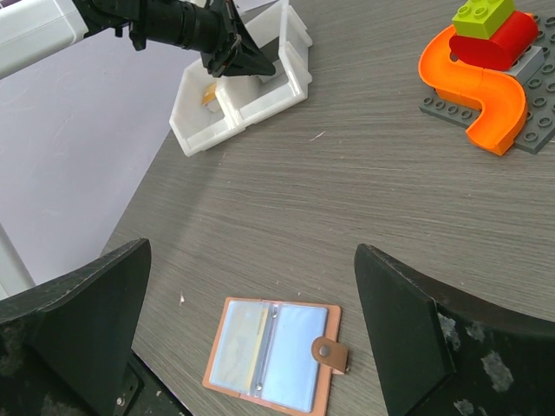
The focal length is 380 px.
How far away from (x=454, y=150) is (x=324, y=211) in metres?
0.147

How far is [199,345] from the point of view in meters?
0.460

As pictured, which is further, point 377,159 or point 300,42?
point 300,42

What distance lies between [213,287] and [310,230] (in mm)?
155

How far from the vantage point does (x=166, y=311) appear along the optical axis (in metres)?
0.529

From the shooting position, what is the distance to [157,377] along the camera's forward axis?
480mm

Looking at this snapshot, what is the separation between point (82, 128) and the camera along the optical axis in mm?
741

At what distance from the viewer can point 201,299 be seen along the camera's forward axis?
49.6 cm

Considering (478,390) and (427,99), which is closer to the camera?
(478,390)

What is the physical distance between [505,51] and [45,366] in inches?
14.96

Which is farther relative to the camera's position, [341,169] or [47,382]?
[341,169]

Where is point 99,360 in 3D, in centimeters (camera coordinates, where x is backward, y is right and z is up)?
(-10.2, -5.0, -4.3)

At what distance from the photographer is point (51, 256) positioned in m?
0.745

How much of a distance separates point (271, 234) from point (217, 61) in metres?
0.257

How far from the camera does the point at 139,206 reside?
0.734 metres

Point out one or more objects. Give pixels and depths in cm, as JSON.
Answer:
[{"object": "holder", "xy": [291, 354], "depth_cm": 36.8}]

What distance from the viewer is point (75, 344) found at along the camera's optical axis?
8.8cm

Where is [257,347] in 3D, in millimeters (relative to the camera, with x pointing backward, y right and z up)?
(-395, -21, -147)
